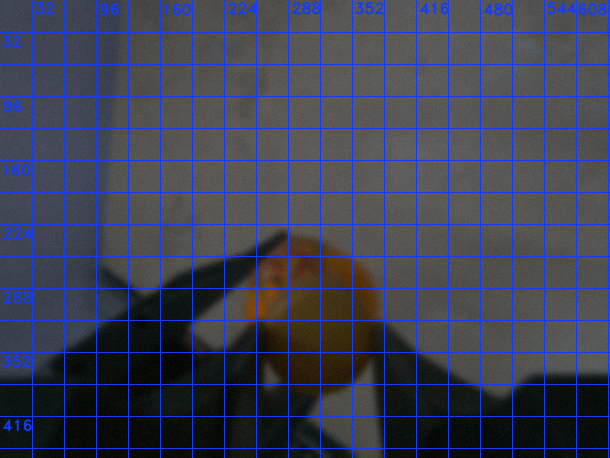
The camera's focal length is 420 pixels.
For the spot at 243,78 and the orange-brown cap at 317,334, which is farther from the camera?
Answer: The spot at 243,78
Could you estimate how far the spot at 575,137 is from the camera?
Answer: 10.6 in
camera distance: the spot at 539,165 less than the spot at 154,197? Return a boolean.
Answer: True
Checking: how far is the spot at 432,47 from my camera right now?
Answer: 12.8 in
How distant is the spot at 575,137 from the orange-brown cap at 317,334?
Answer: 9.5 in
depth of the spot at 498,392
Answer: 12.4 in
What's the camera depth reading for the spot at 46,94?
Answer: 23.2 in
